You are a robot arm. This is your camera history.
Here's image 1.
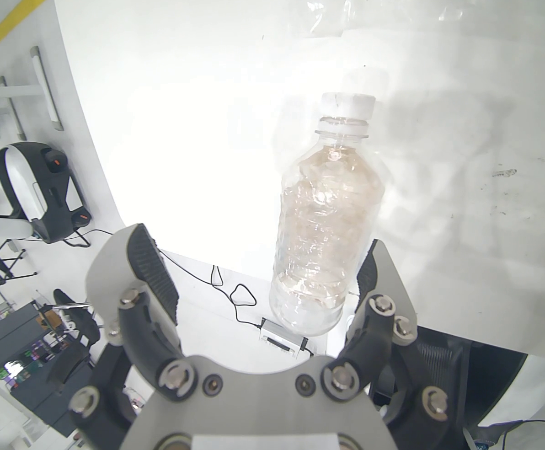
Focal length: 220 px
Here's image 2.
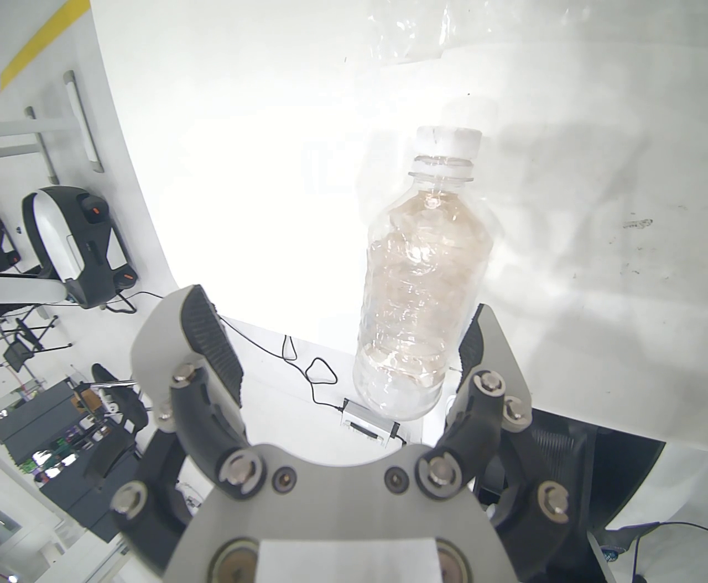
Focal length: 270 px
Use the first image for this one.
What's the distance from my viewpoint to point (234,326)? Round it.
1.44 meters
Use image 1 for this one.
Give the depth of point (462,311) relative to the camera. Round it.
0.18 meters
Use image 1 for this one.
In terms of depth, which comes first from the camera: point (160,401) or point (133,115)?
point (160,401)
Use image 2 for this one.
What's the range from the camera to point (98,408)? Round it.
3.76 meters
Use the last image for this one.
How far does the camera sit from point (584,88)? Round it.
0.11 meters
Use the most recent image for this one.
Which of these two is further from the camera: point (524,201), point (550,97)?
point (524,201)
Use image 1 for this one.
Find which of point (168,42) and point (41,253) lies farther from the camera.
point (41,253)
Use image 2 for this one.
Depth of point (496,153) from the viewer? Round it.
0.14 meters
